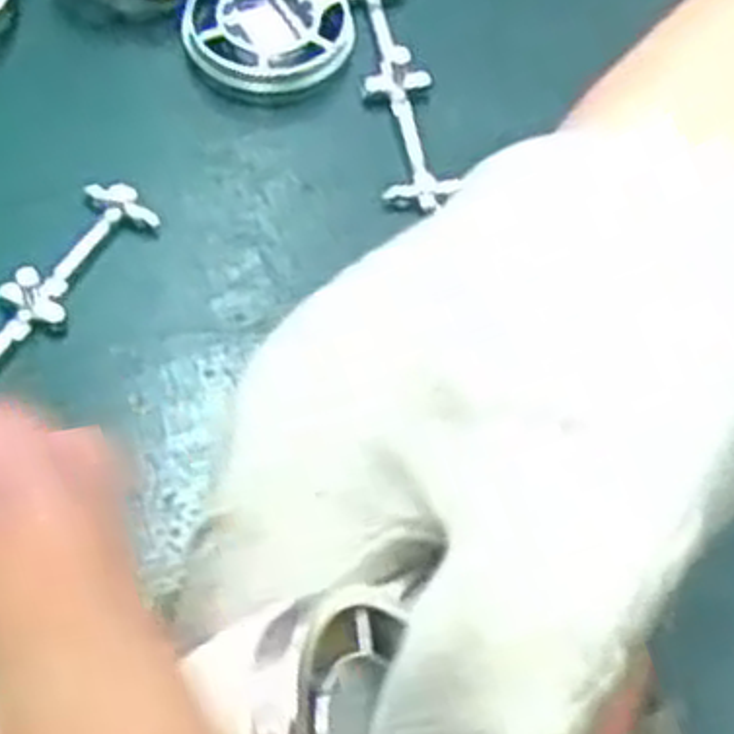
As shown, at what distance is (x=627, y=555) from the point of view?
0.178 m

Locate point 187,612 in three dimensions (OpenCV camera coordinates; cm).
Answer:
(-2.3, 3.1, 18.6)

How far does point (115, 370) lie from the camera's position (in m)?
0.298

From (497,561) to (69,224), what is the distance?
0.168m

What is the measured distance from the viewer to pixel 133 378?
297 millimetres

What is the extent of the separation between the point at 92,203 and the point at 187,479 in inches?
2.83

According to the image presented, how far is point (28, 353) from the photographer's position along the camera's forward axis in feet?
0.979

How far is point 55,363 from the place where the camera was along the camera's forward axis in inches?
11.71

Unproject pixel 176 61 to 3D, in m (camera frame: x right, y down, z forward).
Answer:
(-0.045, -0.071, 0.348)

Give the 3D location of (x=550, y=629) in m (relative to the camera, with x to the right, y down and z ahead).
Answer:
(0.021, 0.031, 0.170)

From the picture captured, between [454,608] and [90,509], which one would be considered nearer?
[90,509]

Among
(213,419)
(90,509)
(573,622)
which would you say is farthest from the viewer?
(213,419)

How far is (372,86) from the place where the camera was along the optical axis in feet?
1.128

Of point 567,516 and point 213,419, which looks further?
point 213,419

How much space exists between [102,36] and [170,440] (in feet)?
0.384

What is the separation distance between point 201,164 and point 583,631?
0.622 ft

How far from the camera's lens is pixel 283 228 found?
12.83 inches

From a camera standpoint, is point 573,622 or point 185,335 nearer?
point 573,622

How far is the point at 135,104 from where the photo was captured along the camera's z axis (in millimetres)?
340

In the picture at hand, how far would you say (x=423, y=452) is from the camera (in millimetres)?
197

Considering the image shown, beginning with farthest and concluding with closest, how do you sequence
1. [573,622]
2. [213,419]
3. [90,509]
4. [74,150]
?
[74,150] → [213,419] → [573,622] → [90,509]

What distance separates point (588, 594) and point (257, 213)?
0.172 meters

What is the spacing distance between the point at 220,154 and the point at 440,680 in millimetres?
196
